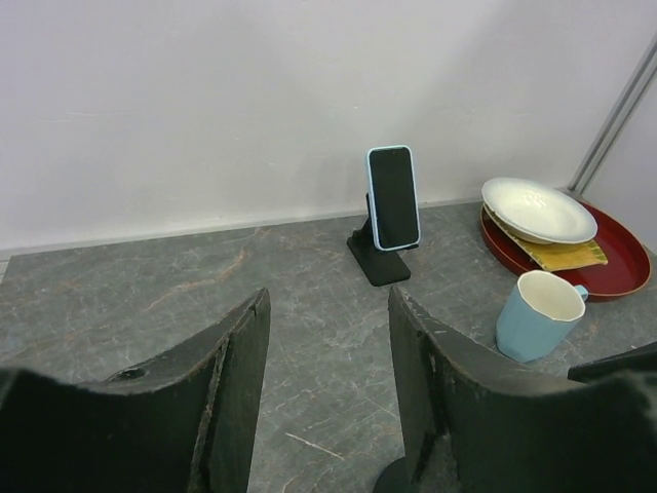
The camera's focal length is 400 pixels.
Please report the distance between the lens and the surface at <143, 157>. -> 0.606 m
Quick one: depth of the surface at <568, 254>? -> 0.688 m
Compute the depth of the surface at <282, 278> in camera coordinates. -> 0.625 m
